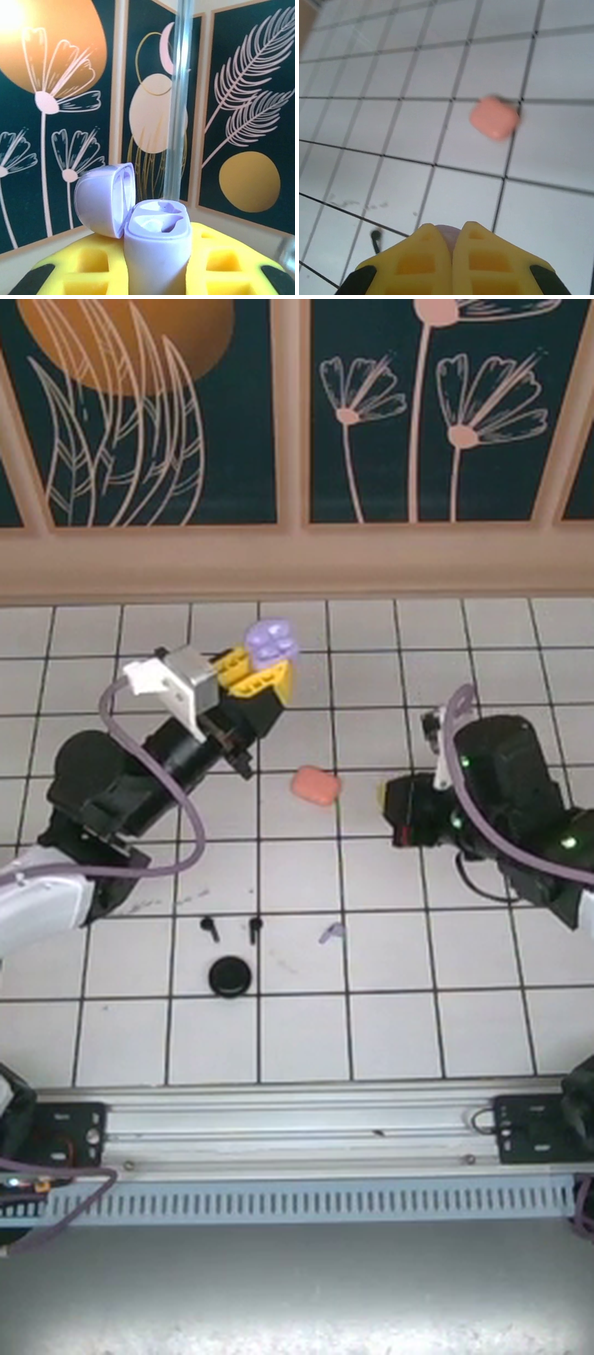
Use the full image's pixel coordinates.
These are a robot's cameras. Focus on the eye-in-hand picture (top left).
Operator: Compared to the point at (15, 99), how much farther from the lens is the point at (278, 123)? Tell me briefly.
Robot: About 17.1 cm further away.
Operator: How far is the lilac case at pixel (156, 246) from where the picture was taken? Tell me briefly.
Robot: 6.3 cm.
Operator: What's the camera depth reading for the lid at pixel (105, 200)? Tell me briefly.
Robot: 6.8 cm.
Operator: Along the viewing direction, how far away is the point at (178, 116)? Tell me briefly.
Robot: The depth is 82.2 cm.
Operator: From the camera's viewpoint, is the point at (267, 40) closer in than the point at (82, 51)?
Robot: No
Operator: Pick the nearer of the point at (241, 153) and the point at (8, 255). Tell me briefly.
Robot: I'd say the point at (8, 255).
